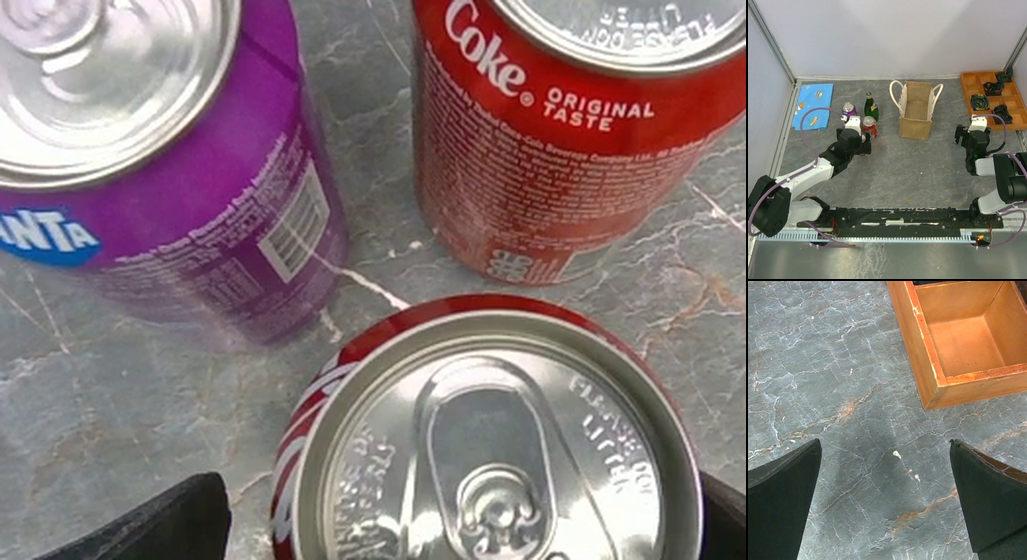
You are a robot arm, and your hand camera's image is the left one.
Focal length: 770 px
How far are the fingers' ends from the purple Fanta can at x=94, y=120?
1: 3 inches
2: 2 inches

1

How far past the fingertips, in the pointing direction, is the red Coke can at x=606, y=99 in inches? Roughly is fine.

1 inch

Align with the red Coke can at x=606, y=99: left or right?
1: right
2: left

1

